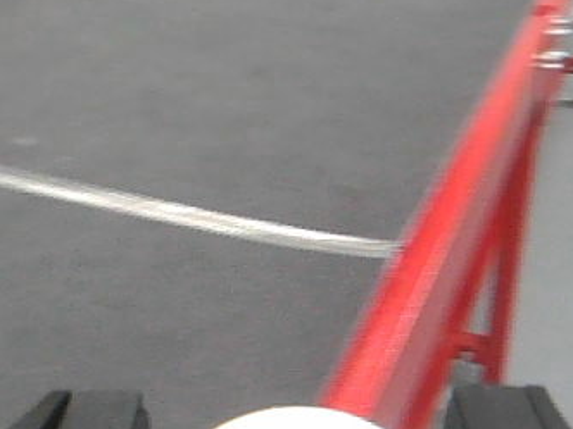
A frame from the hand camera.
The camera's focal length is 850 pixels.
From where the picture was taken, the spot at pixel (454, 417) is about 113 mm away.
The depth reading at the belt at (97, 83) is 1061 mm.
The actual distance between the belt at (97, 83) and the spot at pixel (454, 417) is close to 1001 mm.
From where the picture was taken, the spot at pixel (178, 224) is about 774 mm away.
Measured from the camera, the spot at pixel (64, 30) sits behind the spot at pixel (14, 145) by 302 mm.
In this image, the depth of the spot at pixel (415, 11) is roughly 1221 mm.
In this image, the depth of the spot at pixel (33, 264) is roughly 746 mm.
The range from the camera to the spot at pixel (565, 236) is 2016 mm.
